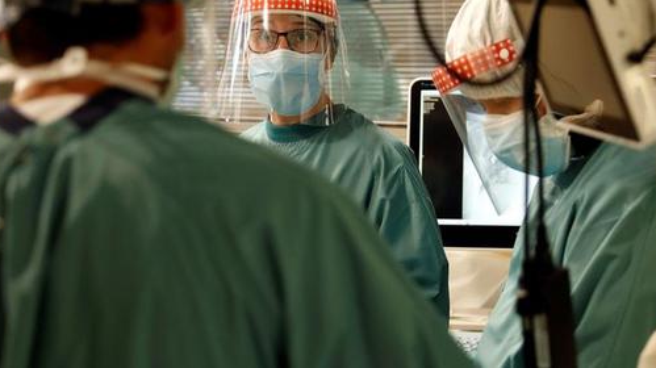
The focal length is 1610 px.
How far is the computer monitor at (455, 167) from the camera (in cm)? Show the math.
Endpoints: (429, 78), (491, 248)
Actual span ≈ 34.1 cm
Span in the image = sqrt((491 - 429)^2 + (248 - 78)^2) = 181 px
Distance = focal length * actual span / span in the image = 1610 * 34.1 / 181 = 303.3 cm
